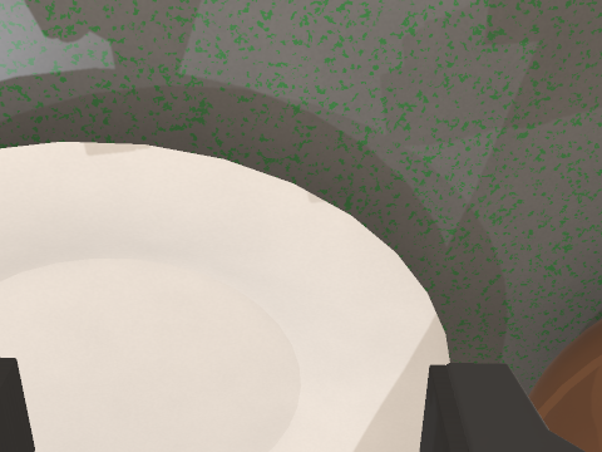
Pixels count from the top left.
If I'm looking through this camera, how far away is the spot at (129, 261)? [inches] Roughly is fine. Approximately 7 in.
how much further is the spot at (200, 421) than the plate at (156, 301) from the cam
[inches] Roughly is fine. The spot at (200, 421) sits 1 in further back.
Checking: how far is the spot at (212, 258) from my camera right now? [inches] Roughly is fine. It's 7 in away.
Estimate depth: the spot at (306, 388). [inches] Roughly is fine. The spot at (306, 388) sits about 8 in away.
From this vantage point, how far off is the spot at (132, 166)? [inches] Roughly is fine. That's 6 in.
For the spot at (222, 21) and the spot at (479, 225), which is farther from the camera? The spot at (479, 225).
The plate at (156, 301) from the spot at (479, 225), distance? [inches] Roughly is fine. About 3 in apart.
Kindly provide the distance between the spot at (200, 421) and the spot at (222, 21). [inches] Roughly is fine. I get 4 in.
